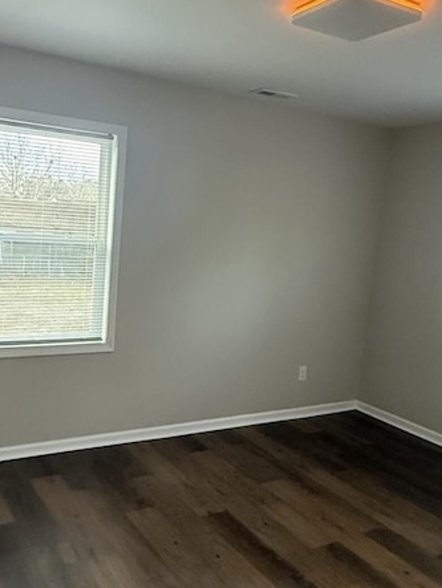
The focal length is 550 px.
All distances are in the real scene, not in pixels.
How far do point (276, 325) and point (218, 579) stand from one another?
2321 mm

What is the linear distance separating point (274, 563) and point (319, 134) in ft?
10.4

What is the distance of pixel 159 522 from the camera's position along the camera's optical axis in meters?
2.82

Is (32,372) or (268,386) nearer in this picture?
(32,372)

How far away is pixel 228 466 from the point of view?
358cm

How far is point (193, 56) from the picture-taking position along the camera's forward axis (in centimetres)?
305

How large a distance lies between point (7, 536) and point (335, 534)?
165 cm

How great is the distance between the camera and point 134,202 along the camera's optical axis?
358 centimetres

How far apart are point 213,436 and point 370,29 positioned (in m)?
2.86

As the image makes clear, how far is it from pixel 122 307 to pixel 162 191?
0.82 meters

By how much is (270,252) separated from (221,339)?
77 centimetres

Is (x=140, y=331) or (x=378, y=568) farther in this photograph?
(x=140, y=331)

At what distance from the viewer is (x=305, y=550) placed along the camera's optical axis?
107 inches

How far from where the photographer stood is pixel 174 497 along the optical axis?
3.10m

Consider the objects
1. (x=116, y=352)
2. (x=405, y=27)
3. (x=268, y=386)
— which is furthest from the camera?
(x=268, y=386)

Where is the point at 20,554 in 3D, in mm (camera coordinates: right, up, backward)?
(-914, -1183, -2424)

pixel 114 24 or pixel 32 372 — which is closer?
pixel 114 24

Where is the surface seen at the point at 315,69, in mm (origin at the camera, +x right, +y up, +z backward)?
(520, 1258, -3166)

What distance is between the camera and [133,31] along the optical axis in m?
2.68

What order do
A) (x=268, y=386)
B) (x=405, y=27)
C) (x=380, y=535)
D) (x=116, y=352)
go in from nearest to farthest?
(x=405, y=27) < (x=380, y=535) < (x=116, y=352) < (x=268, y=386)

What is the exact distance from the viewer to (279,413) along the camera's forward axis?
4579 mm

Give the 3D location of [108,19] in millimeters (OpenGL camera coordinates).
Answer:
(-525, 1262, -2531)

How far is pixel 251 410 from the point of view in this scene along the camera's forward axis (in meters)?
4.42
